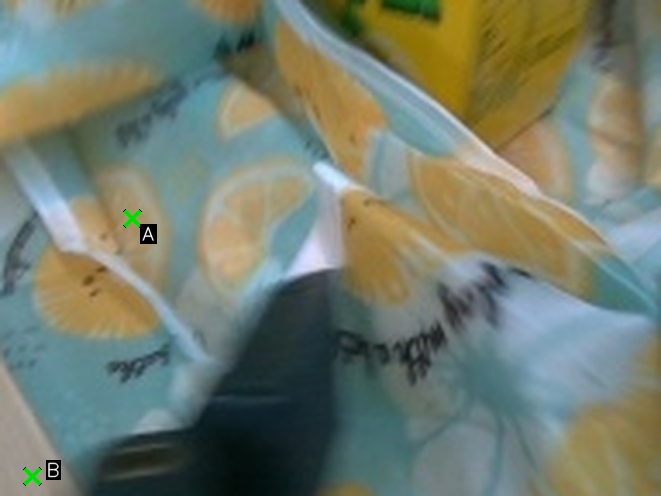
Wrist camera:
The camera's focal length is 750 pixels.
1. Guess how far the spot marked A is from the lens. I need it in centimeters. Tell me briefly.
18 cm, roughly.
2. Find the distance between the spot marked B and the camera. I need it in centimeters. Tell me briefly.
Roughly 17 cm.
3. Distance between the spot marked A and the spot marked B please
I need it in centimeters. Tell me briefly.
It's about 6 cm.
